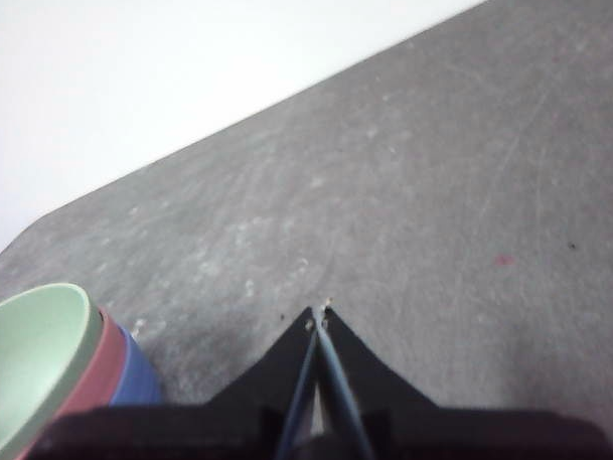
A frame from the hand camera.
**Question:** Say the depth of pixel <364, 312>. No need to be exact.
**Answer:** 30 cm

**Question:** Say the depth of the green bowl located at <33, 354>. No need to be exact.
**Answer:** 31 cm

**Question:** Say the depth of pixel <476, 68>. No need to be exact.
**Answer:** 49 cm

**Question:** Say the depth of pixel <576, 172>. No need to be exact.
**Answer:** 30 cm

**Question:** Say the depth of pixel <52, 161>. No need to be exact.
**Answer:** 91 cm

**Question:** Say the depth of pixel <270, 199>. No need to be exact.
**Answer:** 50 cm

